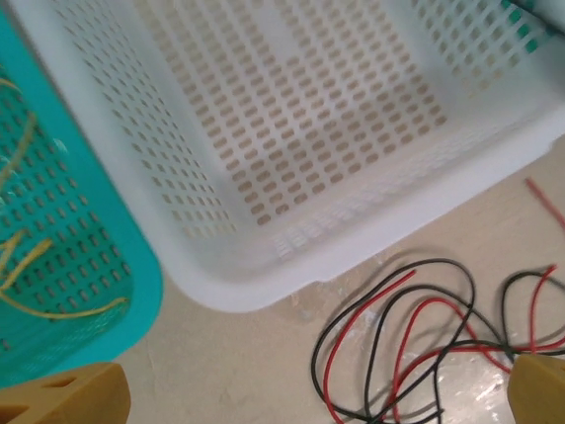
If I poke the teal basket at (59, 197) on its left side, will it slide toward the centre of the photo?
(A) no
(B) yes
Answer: (B)
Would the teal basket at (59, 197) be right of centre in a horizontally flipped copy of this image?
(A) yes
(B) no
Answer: (A)
